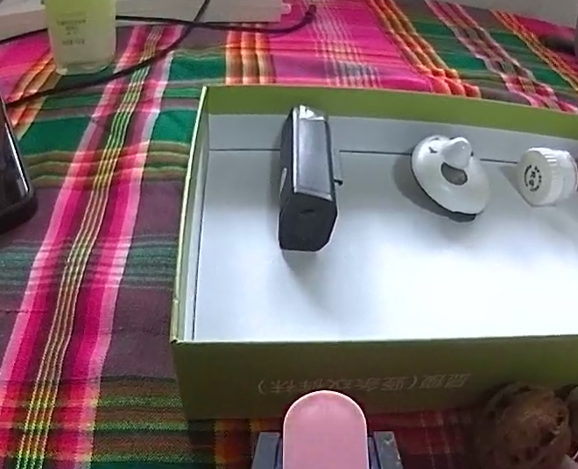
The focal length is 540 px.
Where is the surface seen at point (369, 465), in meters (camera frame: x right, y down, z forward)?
(0.016, 0.046, 0.101)

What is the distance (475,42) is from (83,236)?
36.6 cm

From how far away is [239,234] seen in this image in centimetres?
21.0

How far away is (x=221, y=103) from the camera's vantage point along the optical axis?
24.0 centimetres

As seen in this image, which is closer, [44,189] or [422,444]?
[422,444]

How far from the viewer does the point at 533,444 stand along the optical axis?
0.403 ft

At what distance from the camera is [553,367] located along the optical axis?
141 mm

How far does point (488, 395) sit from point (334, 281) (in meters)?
0.070

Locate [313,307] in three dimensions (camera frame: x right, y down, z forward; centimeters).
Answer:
(0.8, 2.5, 18.4)

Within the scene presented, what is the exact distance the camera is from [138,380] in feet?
0.518

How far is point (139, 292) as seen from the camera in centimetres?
18.6

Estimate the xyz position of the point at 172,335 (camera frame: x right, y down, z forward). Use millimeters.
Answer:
(-28, 24, 126)

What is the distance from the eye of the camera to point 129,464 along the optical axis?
5.42 inches

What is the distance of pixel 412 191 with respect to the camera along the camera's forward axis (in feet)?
0.788

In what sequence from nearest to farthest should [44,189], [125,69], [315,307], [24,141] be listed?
[315,307]
[44,189]
[24,141]
[125,69]

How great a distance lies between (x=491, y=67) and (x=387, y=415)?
0.323m

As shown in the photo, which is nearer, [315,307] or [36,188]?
[315,307]

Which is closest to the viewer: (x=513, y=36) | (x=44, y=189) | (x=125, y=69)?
(x=44, y=189)

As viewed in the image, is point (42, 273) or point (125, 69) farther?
point (125, 69)

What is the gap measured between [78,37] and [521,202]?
0.280 m

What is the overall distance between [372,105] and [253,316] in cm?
12.1

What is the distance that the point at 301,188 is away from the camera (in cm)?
19.0

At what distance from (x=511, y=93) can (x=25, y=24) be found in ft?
1.262
